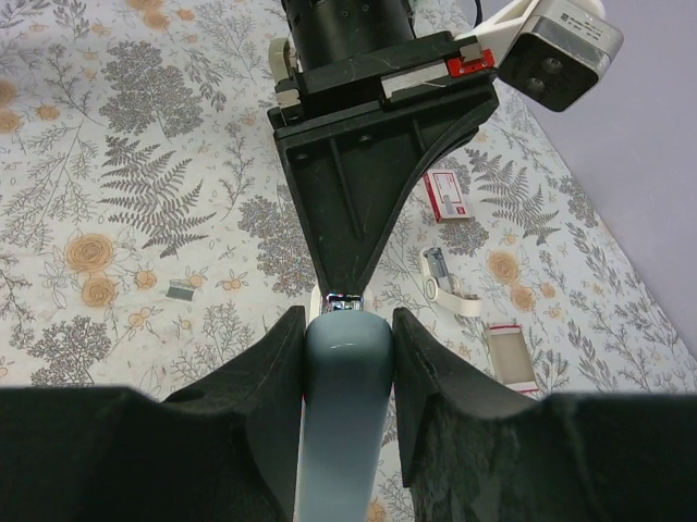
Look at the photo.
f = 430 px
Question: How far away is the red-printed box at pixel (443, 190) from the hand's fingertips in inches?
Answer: Approximately 15.1in

